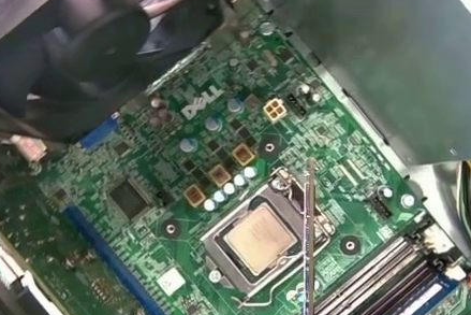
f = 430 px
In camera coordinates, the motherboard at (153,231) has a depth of 25.1cm.
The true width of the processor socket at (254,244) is 5.9cm.
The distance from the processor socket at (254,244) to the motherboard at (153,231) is 6.0cm.
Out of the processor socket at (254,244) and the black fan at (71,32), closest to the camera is the black fan.
